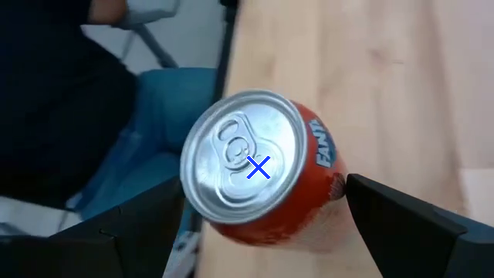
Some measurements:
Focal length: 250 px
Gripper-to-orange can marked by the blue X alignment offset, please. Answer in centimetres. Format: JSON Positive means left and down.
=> {"left_cm": 0.6, "down_cm": -1.7}
